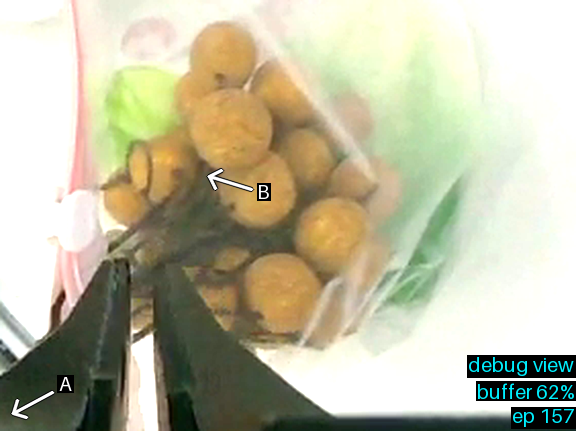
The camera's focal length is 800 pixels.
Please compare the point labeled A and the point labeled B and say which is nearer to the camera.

The point labeled A, by the look of it.

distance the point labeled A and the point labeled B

The distance is about 176 millimeters.

